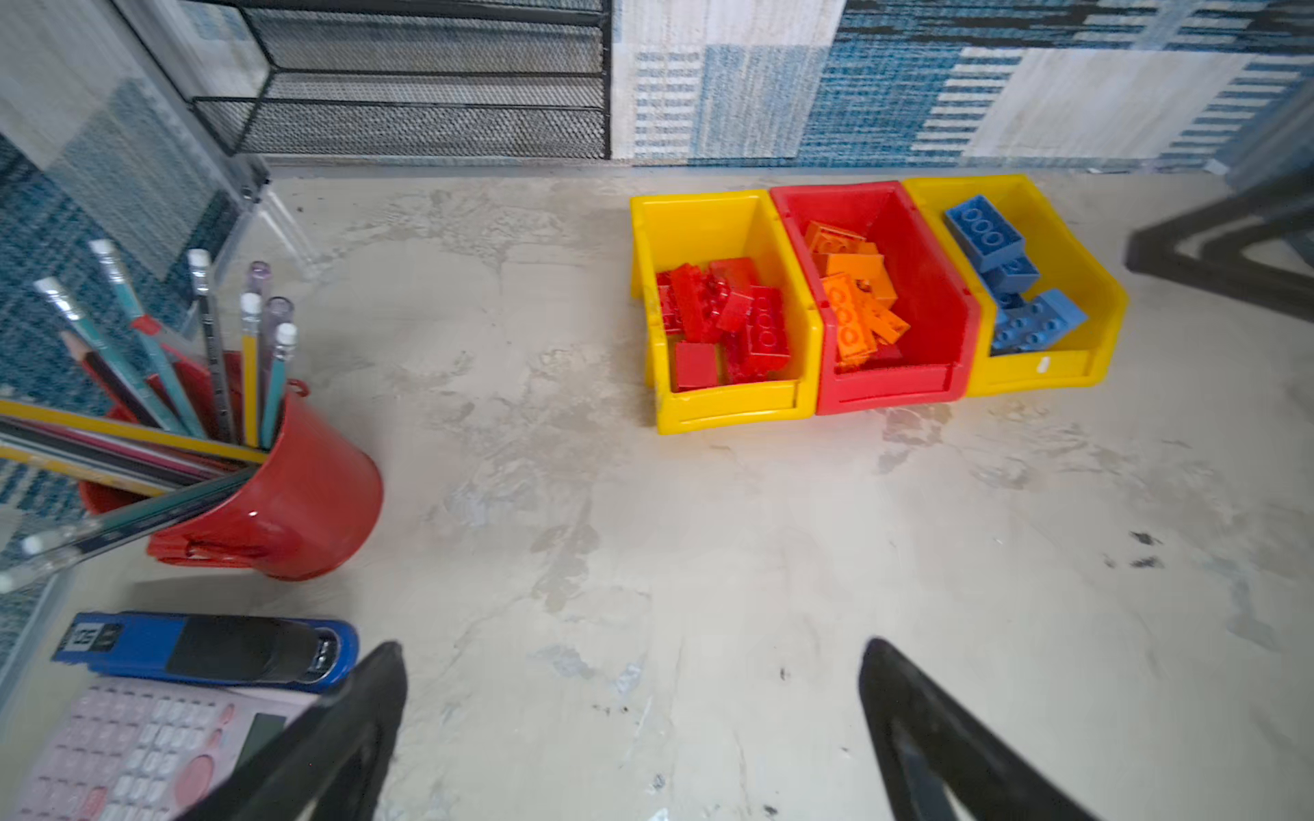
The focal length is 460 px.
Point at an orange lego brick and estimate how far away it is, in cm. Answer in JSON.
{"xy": [851, 334], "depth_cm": 36.2}
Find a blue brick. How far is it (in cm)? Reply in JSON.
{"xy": [1015, 275], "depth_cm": 39.0}
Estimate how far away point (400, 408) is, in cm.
36.4
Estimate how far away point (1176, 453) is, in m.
0.37
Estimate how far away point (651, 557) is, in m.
0.32
